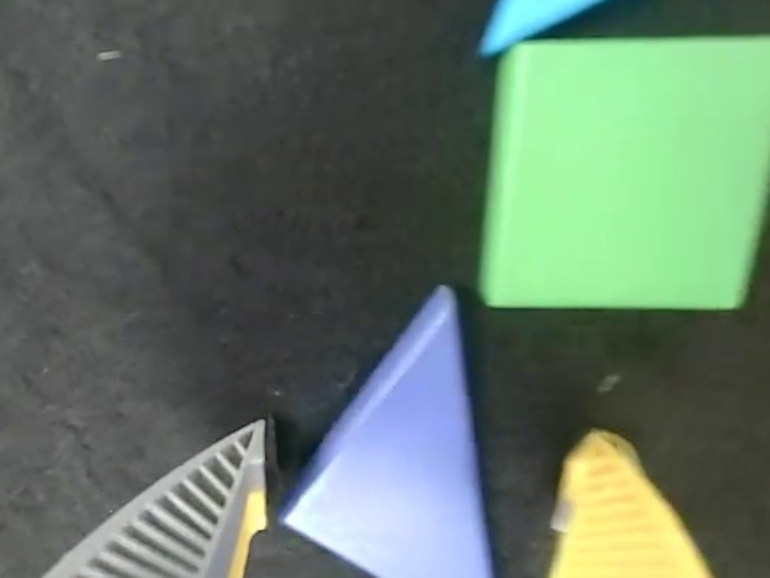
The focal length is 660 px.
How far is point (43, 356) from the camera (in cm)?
10.5
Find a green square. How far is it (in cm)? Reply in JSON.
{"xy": [620, 172], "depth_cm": 8.6}
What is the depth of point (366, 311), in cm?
9.7
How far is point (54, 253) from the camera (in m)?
0.098
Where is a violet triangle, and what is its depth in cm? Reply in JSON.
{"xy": [409, 488], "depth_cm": 10.6}
